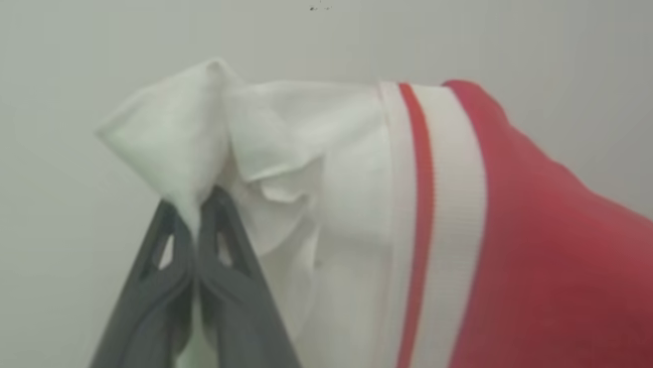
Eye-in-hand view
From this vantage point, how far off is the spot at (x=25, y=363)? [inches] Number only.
10.3

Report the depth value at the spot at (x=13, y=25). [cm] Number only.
31.5

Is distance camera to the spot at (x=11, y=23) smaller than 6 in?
no

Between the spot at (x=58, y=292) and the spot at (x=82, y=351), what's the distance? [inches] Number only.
1.6

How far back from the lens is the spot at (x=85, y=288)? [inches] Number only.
10.5

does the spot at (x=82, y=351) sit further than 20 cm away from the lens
yes

